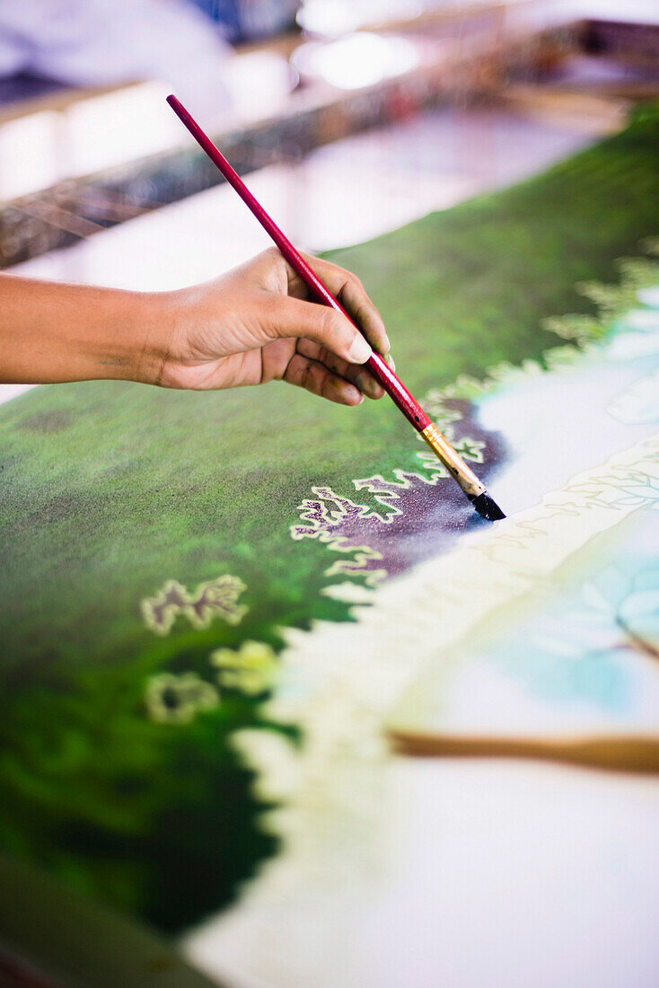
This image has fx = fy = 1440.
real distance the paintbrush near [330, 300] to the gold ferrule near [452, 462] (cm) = 10
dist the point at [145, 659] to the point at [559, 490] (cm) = 23
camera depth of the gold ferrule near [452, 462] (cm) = 69
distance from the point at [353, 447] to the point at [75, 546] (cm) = 16
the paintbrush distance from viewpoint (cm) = 71
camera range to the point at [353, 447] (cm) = 75
